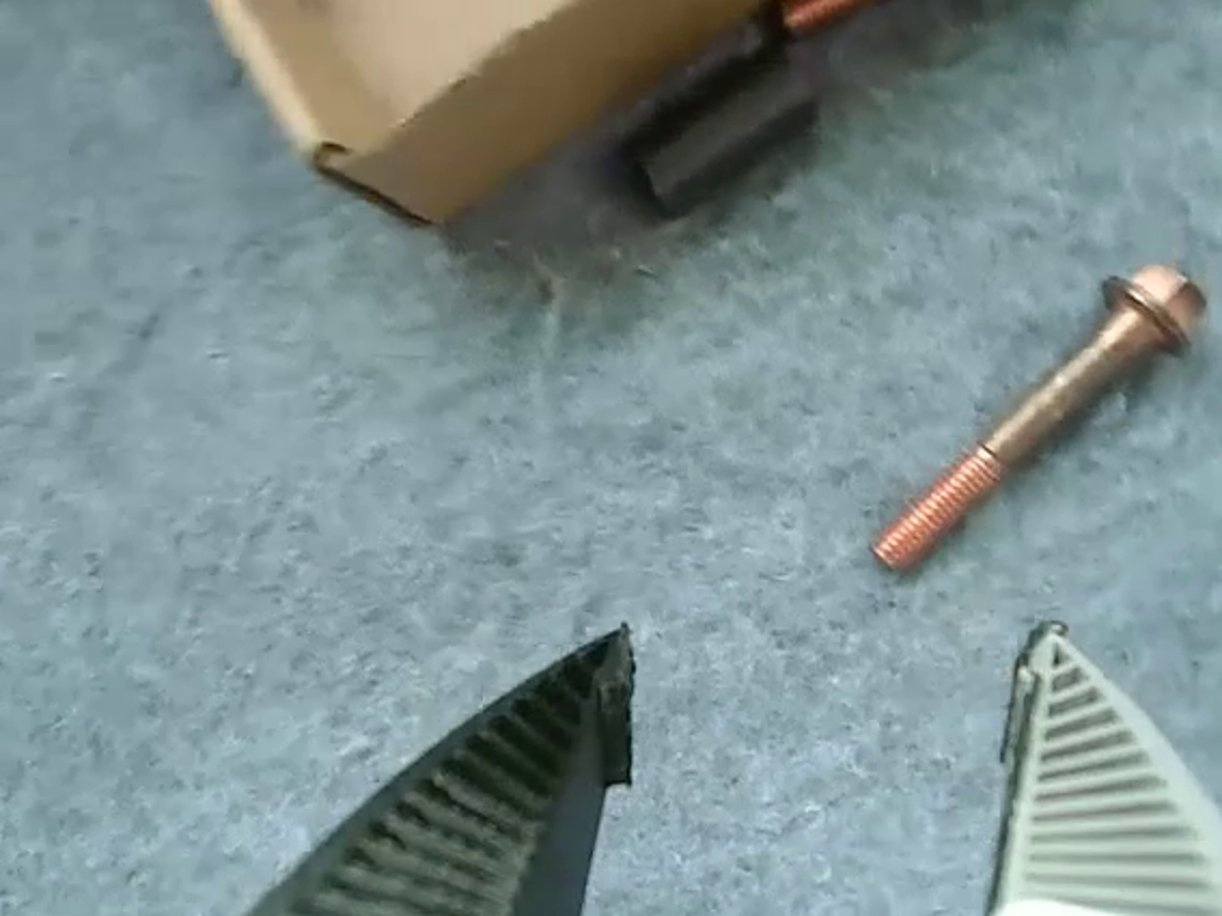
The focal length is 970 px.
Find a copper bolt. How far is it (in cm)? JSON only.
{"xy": [1156, 307], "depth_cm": 17.4}
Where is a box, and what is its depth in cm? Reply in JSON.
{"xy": [384, 91], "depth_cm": 20.4}
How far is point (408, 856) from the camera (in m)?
0.089
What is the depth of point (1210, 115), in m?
0.184
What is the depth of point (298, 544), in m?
0.215
